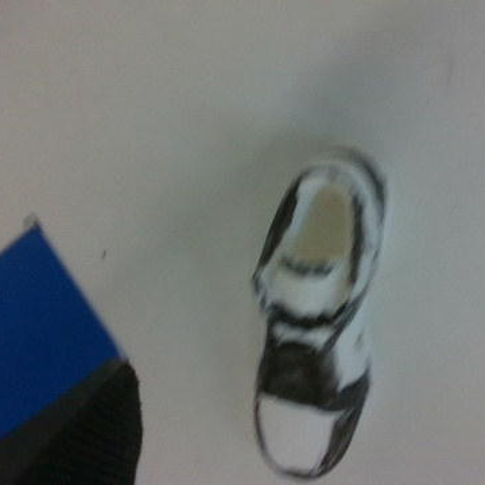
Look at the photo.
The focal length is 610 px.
(1) Tell me the sideways offset of the shoe seen at (319, 291) relative to the end effector. Use a full sentence.
Solution: Relative to the jaws, the side-to-side position of the shoe seen at (319, 291) is 0.7 cm to the right.
(2) Depth of the shoe seen at (319, 291) from the viewer? Use a full sentence.
Solution: The z-distance from the camera to the shoe seen at (319, 291) is 24.0 cm.
